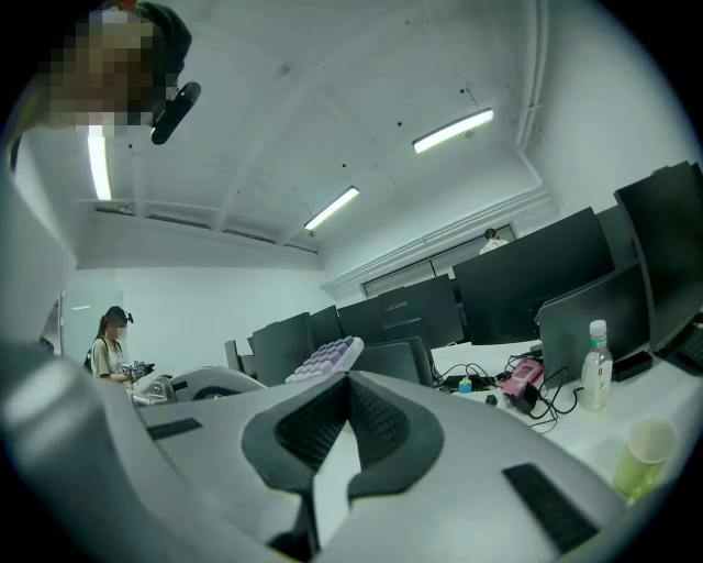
Q: Is the distance from the camera to point (360, 317) smaller than the distance from the camera to point (473, 155)?
A: yes
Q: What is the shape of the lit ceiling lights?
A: The ceiling lights are long, narrow and straight.
Q: What's the depth to the spot at (325, 359)?
A: 0.21m
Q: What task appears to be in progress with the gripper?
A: Handling a purple and white object
Q: Depth to point (326, 330), please.
A: 0.90m
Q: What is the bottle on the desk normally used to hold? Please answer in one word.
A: Liquid
Q: Between point (382, 132) and point (247, 249), which is further from where the shot was taken?
A: point (247, 249)
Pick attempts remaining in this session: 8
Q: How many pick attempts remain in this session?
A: 8 pick attempts
